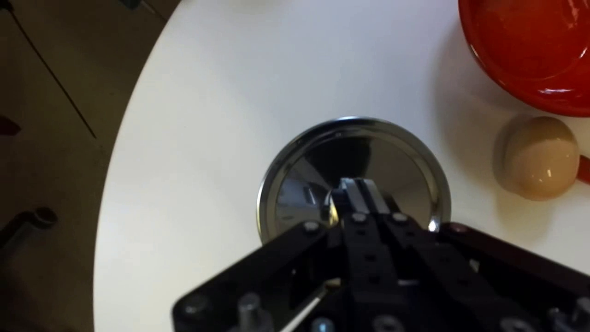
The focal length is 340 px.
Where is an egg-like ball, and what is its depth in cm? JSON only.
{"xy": [542, 159], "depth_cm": 23.1}
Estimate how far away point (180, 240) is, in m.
0.305
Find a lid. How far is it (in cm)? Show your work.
Location: (295, 198)
Edges: (261, 183), (442, 170)
Size in pixels = √((442 − 261)² + (183 − 170)²) = 181 px
True size ≈ 9.9 cm
Depth = focal length × true size / size in pixels = 340 × 9.9 / 181 = 18.6 cm
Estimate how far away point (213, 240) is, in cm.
30.2
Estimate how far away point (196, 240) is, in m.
0.303
